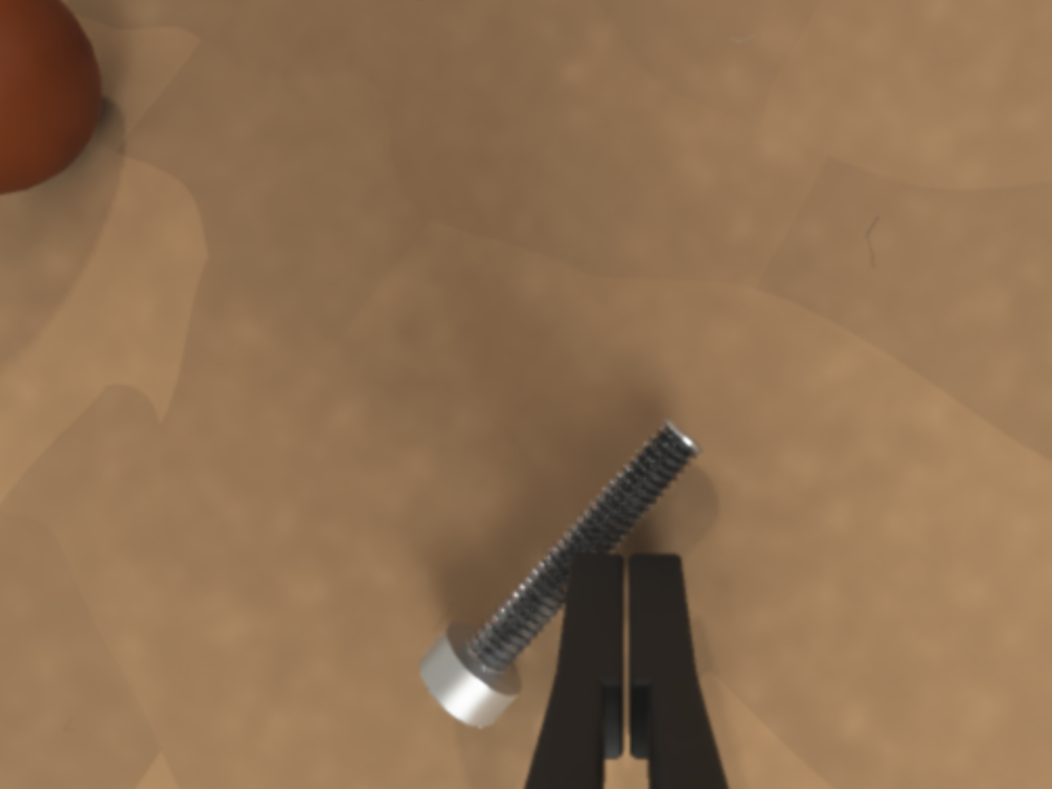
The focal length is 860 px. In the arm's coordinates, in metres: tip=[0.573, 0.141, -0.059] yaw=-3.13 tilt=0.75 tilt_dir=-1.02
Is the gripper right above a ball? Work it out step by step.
Ball: pixel (15, 78)
Spot straight below the gripper: (650, 590)
Error right in the image ≈ -0.159 m
Error up in the image ≈ 0.131 m
Image right, in the arm's axes = (cos(yaw), sin(yaw)) = (cos(-3.13), sin(-3.13)) = (-1.000, -0.012)
Image up, in the arm's axes = (-sin(yaw), cos(yaw)) = (0.012, -1.000)
Move = error right × image right + error up × image up = -0.159 × (-1.000, -0.012) + 0.131 × (0.012, -1.000) = (0.161, -0.129) m
New position = tip + move = (0.573, 0.141) + (0.161, -0.129) = (0.734, 0.012) m
Distance to move = √(0.161² + (-0.129)²) = 0.206 m
Lined up (within 0.02 m)? 0.206 ≥ 0.02, so no
